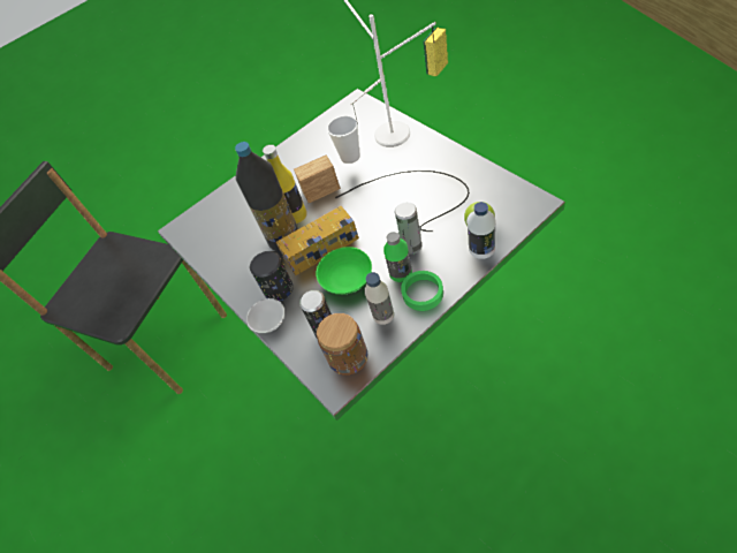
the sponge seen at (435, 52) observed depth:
1.41 meters
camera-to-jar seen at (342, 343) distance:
1.12 meters
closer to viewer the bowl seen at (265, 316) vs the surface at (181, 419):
the bowl seen at (265, 316)
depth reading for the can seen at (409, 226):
1.28 meters
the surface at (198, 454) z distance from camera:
2.17 meters
